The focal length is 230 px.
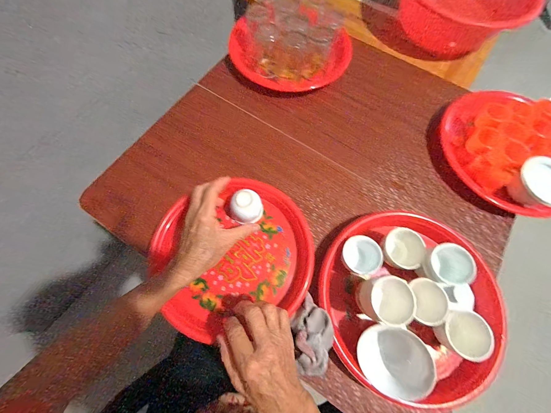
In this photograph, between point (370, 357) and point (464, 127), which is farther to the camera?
point (464, 127)

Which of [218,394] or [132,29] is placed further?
[132,29]

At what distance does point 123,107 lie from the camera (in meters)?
0.562

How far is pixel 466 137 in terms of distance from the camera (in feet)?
1.364

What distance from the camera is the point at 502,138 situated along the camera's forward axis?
38.7cm

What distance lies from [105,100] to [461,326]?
30.48 inches

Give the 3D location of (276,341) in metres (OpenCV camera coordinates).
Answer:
(0.001, 0.155, 0.267)

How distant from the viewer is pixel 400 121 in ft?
1.546

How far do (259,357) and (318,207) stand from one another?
0.247 m

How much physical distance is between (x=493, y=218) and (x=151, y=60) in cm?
78.8

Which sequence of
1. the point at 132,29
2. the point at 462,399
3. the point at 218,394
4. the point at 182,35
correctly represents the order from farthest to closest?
the point at 182,35 → the point at 132,29 → the point at 218,394 → the point at 462,399

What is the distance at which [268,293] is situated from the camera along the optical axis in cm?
35.2

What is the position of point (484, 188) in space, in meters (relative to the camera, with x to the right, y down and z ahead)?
(0.356, -0.031, 0.397)

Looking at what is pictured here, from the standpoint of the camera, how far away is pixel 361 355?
11.98 inches

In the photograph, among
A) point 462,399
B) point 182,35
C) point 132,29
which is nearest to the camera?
point 462,399

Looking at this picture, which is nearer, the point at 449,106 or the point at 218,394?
the point at 218,394

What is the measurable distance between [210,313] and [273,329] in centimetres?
11.7

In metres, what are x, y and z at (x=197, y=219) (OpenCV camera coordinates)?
(-0.101, 0.017, 0.303)

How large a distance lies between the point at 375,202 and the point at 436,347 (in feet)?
0.749

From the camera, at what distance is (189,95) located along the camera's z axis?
471 mm

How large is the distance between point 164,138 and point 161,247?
211mm

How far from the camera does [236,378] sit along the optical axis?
0.262 m

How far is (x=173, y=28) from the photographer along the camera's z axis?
564mm
